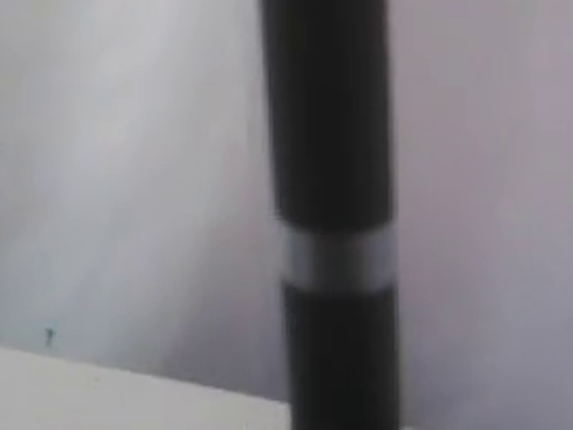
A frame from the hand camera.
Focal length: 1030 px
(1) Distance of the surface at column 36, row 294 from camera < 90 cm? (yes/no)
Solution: yes
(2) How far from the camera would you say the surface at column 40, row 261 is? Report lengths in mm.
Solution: about 527 mm
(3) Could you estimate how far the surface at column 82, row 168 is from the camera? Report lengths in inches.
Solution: about 19.1 in
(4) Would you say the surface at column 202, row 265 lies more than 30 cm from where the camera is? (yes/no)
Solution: yes
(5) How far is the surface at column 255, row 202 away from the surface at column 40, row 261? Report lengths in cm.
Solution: about 13.0 cm
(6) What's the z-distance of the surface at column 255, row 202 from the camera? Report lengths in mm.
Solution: about 463 mm
